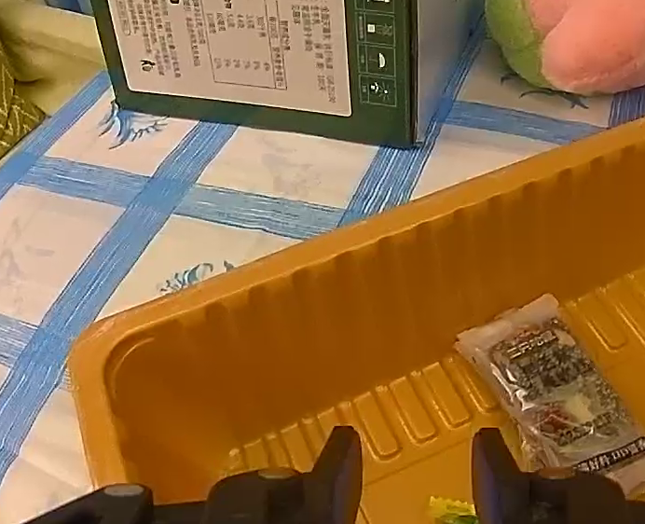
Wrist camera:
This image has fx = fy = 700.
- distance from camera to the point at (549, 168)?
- Close to 24.8 centimeters.
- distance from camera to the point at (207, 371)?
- Close to 24.2 centimeters.
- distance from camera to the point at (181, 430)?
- Close to 24.3 centimeters.
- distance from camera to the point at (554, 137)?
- Close to 37.8 centimeters.
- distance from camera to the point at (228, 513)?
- Close to 8.8 centimeters.
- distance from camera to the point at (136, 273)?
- Close to 33.6 centimeters.
